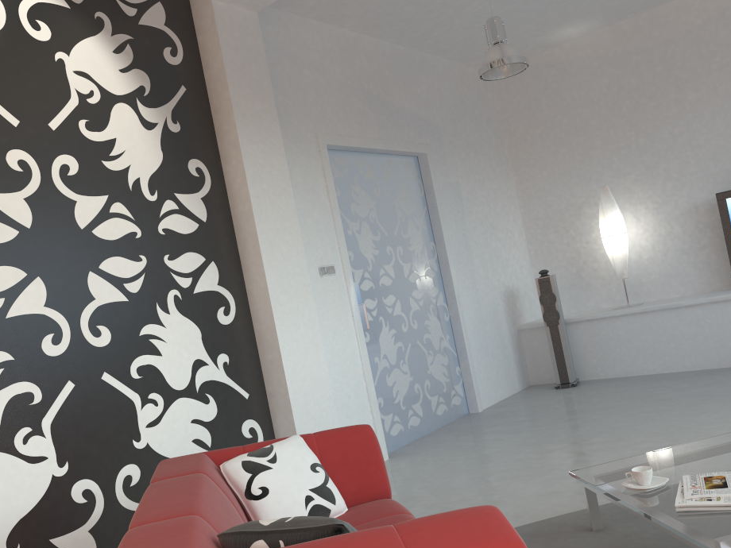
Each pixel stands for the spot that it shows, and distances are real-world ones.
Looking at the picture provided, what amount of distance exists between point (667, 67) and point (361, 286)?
388 centimetres

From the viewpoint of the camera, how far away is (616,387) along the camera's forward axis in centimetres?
636

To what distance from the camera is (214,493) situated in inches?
93.4

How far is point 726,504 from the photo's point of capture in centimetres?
232

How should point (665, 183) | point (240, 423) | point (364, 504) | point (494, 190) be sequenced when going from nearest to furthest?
point (364, 504), point (240, 423), point (665, 183), point (494, 190)

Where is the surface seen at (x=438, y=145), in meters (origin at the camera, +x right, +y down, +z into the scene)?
(0.70, -1.24, 6.83)

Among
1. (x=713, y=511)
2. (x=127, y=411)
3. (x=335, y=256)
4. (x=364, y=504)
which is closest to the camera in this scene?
(x=713, y=511)

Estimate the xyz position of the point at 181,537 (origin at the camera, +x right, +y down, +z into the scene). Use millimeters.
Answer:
(-455, 652, 1742)

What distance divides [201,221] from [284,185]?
645mm

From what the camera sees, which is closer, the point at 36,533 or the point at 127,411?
the point at 36,533

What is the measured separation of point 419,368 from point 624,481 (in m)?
3.36

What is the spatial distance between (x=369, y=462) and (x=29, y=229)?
2.05 meters

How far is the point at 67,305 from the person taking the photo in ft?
11.9

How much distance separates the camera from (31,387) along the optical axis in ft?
11.2

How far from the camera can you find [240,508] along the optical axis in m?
2.65

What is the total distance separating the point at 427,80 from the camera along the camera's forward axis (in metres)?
6.88

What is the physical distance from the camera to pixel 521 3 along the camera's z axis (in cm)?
615

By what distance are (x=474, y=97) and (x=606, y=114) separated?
1.39 m

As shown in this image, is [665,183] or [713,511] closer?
[713,511]

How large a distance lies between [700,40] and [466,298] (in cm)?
333

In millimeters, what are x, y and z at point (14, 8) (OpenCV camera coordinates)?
(-1818, -1378, 3714)

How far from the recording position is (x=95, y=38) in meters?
4.06

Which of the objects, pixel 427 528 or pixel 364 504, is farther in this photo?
pixel 364 504
